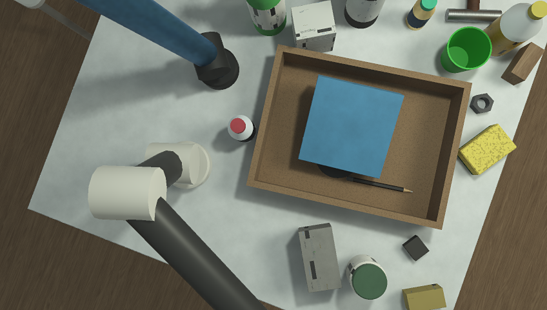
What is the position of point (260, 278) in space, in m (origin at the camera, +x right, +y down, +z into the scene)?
(-0.029, 0.270, 0.936)

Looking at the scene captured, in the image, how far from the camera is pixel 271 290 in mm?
932

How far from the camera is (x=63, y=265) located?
1.83 meters

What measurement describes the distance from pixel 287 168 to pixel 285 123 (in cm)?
10.2

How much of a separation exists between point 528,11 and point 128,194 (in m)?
0.74

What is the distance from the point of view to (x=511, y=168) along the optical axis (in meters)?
1.72

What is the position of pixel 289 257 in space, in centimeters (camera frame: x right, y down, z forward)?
(3.6, 22.4, 93.3)

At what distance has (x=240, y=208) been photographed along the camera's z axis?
94.7cm

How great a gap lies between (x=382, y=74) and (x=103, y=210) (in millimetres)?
601

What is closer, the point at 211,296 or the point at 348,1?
the point at 211,296

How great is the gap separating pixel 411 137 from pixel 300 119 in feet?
0.80

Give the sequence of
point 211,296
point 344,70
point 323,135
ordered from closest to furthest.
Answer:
point 211,296
point 323,135
point 344,70

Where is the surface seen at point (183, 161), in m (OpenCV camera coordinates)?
(-0.169, 0.011, 0.796)

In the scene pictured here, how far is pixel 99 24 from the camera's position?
3.257 feet

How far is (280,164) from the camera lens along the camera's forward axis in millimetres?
943

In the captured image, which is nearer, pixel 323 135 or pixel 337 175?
pixel 323 135

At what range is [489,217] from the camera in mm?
1720

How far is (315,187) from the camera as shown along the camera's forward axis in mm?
935

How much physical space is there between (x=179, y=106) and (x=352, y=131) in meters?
0.40

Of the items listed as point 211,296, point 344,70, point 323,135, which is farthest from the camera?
point 344,70

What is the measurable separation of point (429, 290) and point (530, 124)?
1192 millimetres

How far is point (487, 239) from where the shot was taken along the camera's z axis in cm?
171.6

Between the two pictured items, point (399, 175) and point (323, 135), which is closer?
point (323, 135)
